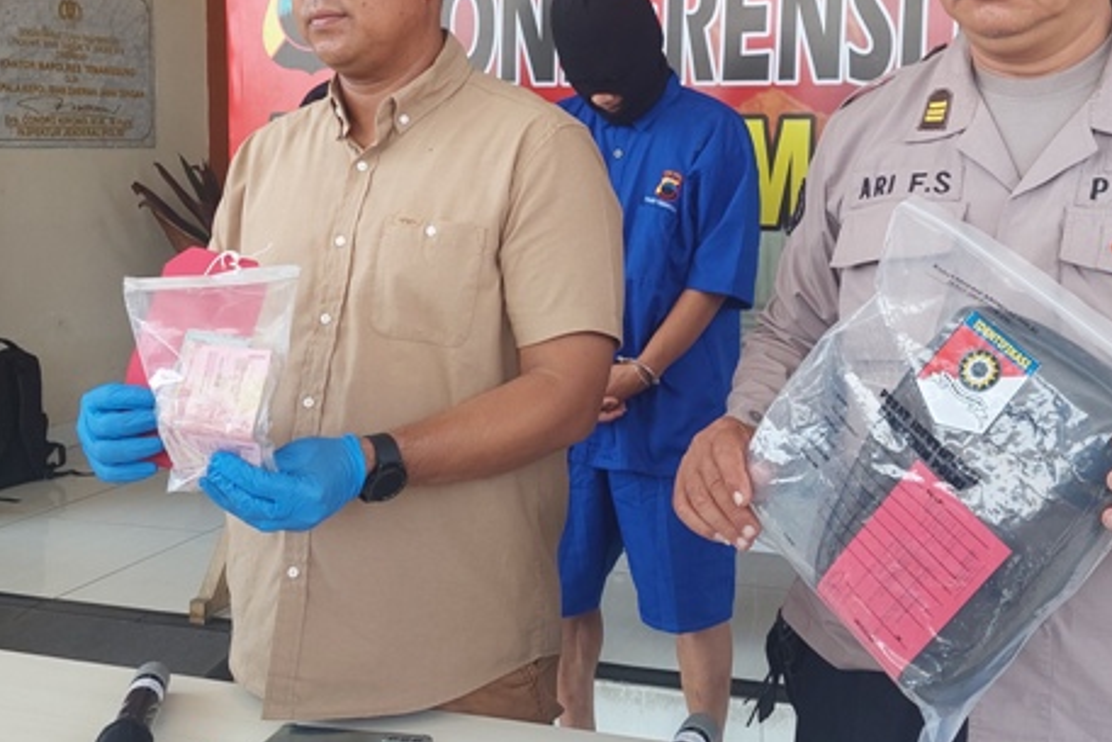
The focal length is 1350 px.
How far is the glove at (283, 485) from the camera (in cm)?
123.0
